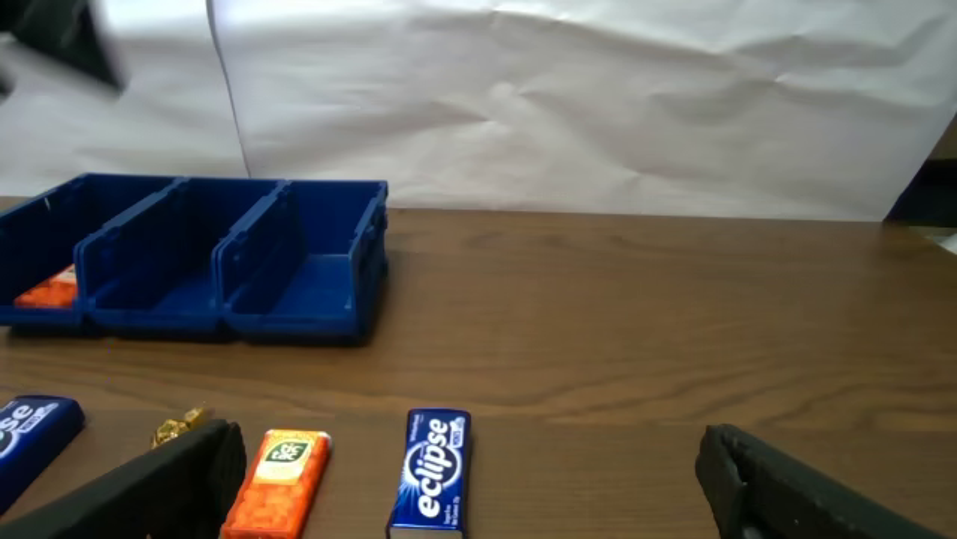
A person stands in front of the camera, facing it. Which of their hands, right or left, is nearer to the tray at pixel (305, 277)? Answer: Right
Which edge of the orange candy at pixel (280, 460), right or left as the camera sees it, should a person grab to hold it at the end nearest the gripper? Answer: Right
